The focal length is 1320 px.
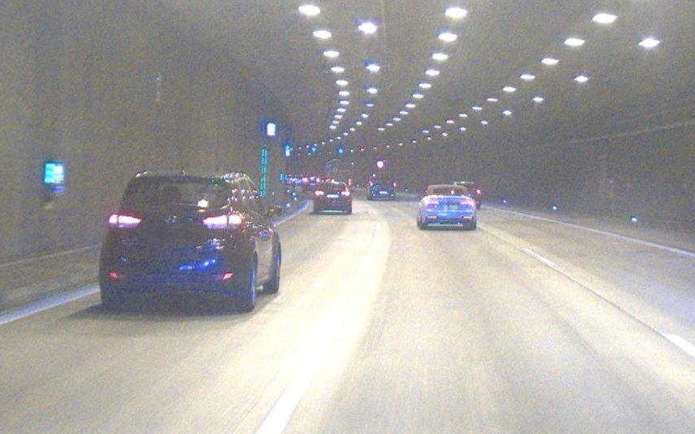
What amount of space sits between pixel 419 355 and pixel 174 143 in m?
22.6

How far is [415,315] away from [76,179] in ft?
34.3

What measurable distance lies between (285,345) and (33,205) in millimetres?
9758

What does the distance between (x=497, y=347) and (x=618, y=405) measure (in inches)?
131

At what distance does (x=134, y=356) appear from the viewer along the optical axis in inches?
469

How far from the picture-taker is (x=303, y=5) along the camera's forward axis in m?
28.4

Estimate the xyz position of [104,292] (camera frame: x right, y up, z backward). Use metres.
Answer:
(-2.47, -0.73, -13.81)

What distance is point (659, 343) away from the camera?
41.5 feet

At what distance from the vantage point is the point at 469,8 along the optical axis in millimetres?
27248

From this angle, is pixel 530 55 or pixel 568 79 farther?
pixel 568 79

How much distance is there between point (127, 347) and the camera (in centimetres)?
1264

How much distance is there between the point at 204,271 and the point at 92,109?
11.6 metres

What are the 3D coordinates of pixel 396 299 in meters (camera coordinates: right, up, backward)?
(0.64, -1.04, -17.35)

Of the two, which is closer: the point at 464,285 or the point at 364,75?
the point at 464,285

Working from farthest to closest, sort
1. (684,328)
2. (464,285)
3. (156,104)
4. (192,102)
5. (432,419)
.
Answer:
(192,102) > (156,104) > (464,285) > (684,328) > (432,419)

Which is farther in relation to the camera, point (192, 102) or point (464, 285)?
point (192, 102)

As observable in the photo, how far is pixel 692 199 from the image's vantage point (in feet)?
149

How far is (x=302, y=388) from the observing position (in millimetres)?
9998

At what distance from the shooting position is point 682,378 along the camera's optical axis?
10346 millimetres

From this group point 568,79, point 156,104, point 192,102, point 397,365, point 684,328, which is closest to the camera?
point 397,365

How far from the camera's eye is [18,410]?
30.4ft

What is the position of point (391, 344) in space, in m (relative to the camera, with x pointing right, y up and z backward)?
(0.42, -1.15, -12.55)

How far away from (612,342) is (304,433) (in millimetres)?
5413
